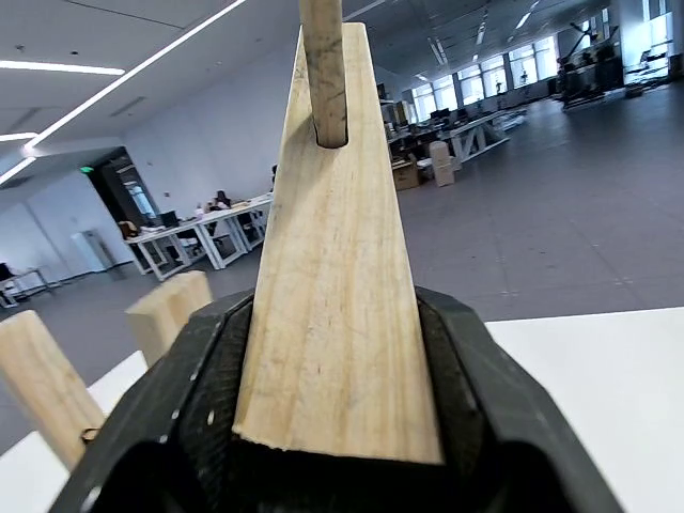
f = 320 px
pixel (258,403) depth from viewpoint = 69 mm
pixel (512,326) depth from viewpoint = 415 mm
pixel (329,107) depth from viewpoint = 105 mm
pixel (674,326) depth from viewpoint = 333 mm
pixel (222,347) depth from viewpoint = 67 mm
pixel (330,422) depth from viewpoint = 66 mm
